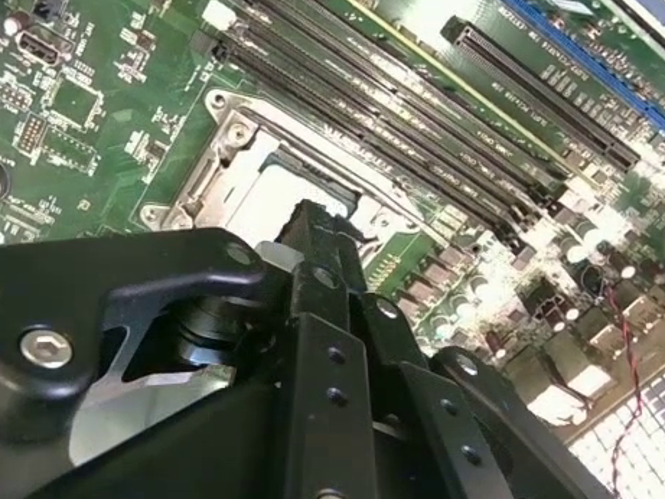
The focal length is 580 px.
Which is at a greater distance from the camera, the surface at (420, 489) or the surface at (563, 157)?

surface at (563, 157)

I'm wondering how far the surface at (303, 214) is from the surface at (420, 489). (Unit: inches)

3.4

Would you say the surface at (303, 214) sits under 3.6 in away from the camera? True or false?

False.

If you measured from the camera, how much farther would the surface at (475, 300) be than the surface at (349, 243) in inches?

4.6

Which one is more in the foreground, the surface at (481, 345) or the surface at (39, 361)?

surface at (39, 361)

